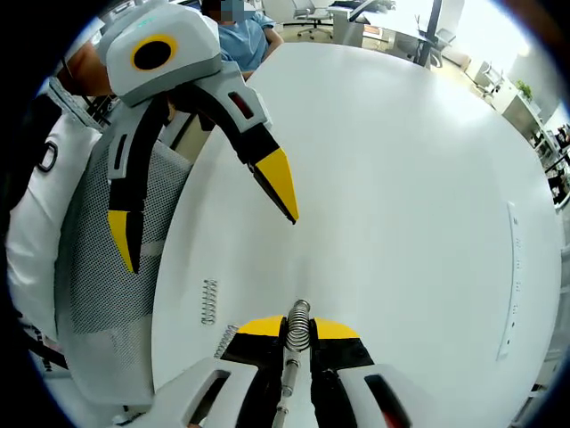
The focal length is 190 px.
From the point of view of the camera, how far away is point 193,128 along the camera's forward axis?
1182 mm

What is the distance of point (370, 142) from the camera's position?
0.754 feet

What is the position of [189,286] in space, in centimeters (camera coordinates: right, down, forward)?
(-12.7, 7.2, 19.9)

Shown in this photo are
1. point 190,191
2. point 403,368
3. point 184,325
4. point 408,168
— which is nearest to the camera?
point 403,368

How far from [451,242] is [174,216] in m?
0.38

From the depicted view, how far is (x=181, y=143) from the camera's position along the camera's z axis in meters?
1.16

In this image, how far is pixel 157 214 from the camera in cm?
22.6

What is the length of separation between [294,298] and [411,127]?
309 millimetres

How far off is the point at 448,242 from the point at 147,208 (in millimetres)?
413

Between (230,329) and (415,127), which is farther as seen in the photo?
(415,127)

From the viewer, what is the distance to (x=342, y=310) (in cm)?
17.8

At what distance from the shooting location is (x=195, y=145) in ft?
3.72

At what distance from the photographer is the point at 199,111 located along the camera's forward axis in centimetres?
10.2

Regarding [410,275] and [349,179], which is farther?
[349,179]

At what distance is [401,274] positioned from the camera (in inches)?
7.14

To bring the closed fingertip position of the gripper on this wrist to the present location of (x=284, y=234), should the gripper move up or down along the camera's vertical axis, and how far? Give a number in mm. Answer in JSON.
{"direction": "up", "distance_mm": 54}

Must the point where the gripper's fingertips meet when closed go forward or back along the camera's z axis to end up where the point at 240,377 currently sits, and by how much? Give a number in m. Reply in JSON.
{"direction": "back", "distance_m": 0.080}

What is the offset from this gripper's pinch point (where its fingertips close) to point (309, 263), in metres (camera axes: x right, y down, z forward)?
(0.014, -0.024, 0.070)

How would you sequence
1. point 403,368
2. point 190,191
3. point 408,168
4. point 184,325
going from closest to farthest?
point 403,368, point 184,325, point 408,168, point 190,191

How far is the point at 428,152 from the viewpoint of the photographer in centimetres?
21.9

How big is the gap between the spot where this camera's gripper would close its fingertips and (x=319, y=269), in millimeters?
73

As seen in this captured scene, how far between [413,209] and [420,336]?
157mm

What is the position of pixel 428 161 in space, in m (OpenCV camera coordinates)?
(0.202, -0.098, 0.215)

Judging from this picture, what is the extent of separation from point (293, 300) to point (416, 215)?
17.7 cm

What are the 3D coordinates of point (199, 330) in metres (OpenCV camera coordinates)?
(-0.112, 0.123, 0.184)

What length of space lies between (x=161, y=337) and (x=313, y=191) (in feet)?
0.94
